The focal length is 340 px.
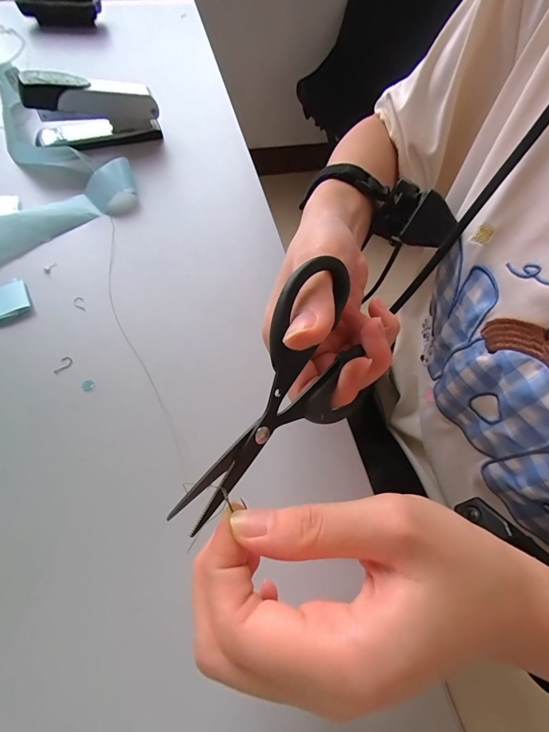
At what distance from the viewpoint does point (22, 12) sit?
491mm

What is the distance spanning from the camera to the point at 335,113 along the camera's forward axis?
1.267m

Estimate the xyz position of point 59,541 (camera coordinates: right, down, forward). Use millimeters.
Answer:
(-260, 212, 410)

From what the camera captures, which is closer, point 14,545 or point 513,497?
point 513,497

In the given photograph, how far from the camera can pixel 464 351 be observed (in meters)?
0.225

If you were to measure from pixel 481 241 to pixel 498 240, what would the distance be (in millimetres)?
11

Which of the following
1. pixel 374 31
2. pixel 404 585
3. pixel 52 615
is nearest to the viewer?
pixel 404 585

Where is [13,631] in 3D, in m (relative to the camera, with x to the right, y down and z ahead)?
(-0.277, 0.282, 0.360)

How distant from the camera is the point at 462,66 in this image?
0.707 feet

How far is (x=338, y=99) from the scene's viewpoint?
1241 mm

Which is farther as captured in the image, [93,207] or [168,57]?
[168,57]

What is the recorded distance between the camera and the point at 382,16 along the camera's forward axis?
1.150 metres

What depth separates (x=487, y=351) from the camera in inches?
8.03

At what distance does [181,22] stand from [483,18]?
0.600m

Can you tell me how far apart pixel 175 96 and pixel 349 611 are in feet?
2.813

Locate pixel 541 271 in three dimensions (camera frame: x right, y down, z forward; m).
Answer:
(0.134, -0.047, 0.170)

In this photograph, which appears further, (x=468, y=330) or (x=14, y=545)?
(x=14, y=545)

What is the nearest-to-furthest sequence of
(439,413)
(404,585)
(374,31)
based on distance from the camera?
(404,585) → (439,413) → (374,31)

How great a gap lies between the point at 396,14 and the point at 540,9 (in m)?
1.475

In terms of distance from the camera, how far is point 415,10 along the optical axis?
1210mm

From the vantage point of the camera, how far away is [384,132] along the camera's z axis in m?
0.292

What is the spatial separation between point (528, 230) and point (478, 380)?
0.090m

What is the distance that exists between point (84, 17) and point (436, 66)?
1.857ft
